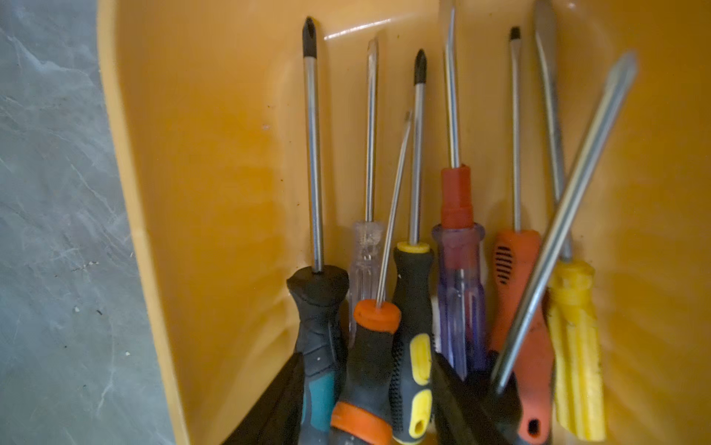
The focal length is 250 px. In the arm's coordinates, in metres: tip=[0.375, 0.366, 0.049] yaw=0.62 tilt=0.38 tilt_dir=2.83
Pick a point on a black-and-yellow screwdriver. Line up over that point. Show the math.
Black-and-yellow screwdriver: pixel (411, 385)
Going straight down, the gripper lands at: (363, 350)
Gap right in the image ≈ 0.019 m
Gap up in the image ≈ -0.015 m
Image right, in the arm's axes = (cos(yaw), sin(yaw)) = (cos(0.62), sin(0.62)) = (0.814, 0.581)
Image up, in the arm's axes = (-sin(yaw), cos(yaw)) = (-0.581, 0.814)
Move = gap right × image right + gap up × image up = 0.019 × (0.814, 0.581) + (-0.015) × (-0.581, 0.814) = (0.024, -0.001) m
New position = tip + move = (0.375, 0.366) + (0.024, -0.001) = (0.399, 0.365) m
Distance to move = √(0.024² + (-0.001)²) = 0.024 m
Lined up before the move (within 0.02 m)? 0.024 ≥ 0.02, so no
